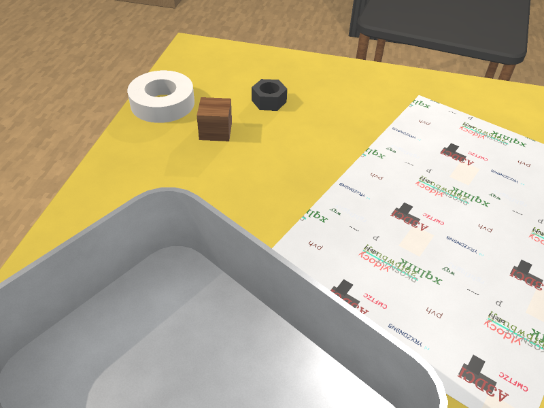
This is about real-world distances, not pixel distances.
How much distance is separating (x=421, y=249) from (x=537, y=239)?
99 mm

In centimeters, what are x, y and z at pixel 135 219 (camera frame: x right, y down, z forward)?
(-9.6, 1.1, 36.6)

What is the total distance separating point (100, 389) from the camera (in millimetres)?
326

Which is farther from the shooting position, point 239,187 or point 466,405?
point 239,187

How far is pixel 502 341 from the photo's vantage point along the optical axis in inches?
14.15

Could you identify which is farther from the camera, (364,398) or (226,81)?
(226,81)

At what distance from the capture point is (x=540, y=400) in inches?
13.04

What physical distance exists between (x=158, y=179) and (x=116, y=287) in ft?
0.387

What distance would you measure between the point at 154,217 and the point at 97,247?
4.7 centimetres

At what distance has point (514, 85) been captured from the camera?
0.583 meters

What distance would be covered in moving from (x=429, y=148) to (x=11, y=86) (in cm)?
186.2

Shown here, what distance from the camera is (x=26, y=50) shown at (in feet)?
6.942

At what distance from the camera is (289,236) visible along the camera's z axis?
42.0cm

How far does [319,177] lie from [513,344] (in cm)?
20.6

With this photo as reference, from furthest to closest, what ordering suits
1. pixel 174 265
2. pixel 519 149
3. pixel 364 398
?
pixel 519 149 → pixel 174 265 → pixel 364 398

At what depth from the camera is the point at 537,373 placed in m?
0.344

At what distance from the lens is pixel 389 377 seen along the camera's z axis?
0.308m

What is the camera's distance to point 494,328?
36.7 cm

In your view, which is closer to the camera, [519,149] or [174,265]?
[174,265]

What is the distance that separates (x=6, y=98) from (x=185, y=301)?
182.0 centimetres

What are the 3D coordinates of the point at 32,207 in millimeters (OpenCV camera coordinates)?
(-701, 9, 1519)

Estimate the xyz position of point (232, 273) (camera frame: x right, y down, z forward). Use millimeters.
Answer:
(-29, 51, 381)

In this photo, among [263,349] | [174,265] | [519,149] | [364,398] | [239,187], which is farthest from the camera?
[519,149]
